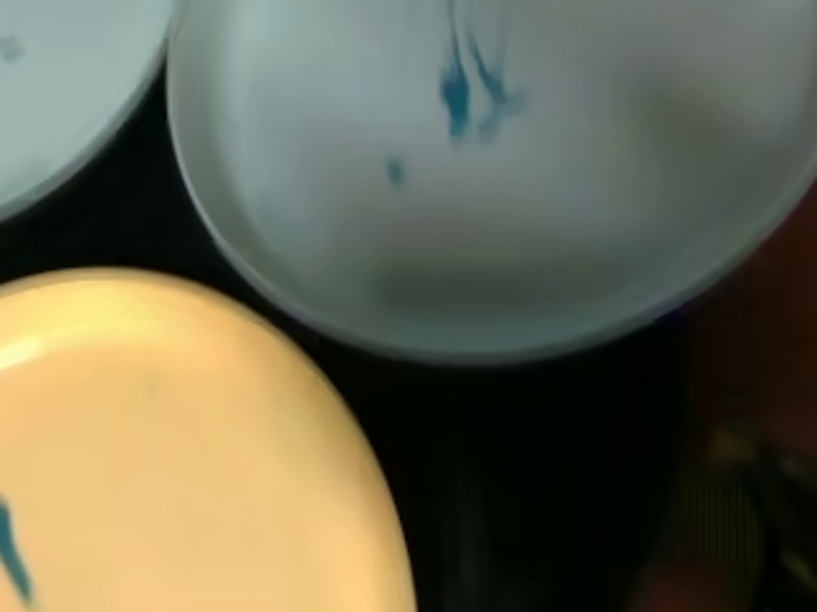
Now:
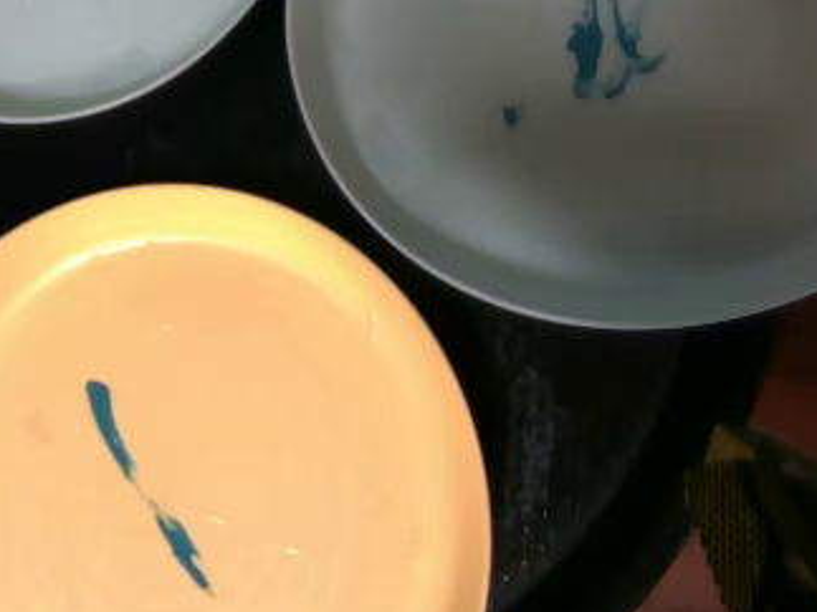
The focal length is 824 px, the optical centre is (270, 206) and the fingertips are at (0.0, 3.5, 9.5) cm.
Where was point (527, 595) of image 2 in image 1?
out of view
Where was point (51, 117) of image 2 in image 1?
out of view
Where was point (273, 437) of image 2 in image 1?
[184, 538]
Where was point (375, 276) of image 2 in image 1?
[278, 348]
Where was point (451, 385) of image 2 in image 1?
[366, 456]
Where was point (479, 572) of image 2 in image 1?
out of view
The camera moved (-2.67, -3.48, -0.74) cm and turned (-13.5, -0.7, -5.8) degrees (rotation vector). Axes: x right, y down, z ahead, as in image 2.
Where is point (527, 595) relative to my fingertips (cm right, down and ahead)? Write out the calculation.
Same point in image 1: out of view, so can't triangulate
Depth ≈ 22.2 cm
Right of the camera = (x - centre x) × depth / focal length = (527 - 270) × 22.2 / 824 = 6.9 cm
Down from the camera = (y - centre y) × depth / focal length = (595 - 206) × 22.2 / 824 = 10.5 cm
From the fingertips = (right, down, depth) - fingertips = (6.9, 10.5, 22.2) - (0.0, 3.5, 9.5) = (6.9, 7.0, 12.7) cm
Between the fingers? no
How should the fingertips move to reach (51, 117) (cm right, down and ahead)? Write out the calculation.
Same point in image 1: out of view, so can't triangulate
Depth ≈ 25.7 cm
Right of the camera = (x - centre x) × depth / focal length = (51 - 270) × 25.7 / 824 = -6.8 cm
Down from the camera = (y - centre y) × depth / focal length = (117 - 206) × 25.7 / 824 = -2.8 cm
From the fingertips = (right, down, depth) - fingertips = (-6.8, -2.8, 25.7) - (0.0, 3.5, 9.5) = (-6.8, -6.3, 16.2) cm
Between the fingers? no
